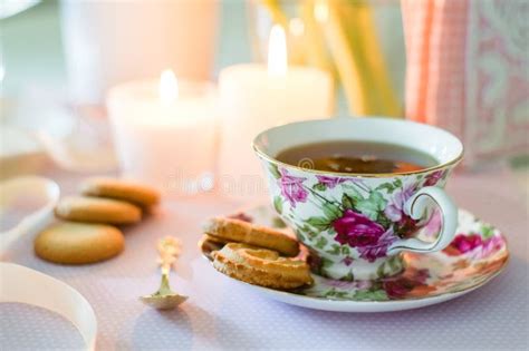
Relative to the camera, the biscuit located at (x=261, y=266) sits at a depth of 53.7 centimeters.
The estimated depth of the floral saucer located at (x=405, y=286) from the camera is 55.7 centimeters.
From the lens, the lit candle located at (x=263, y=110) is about 70.6 centimeters away.
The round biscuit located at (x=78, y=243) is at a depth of 60.2 centimeters.
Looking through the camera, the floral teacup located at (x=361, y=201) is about 54.1 centimeters away.
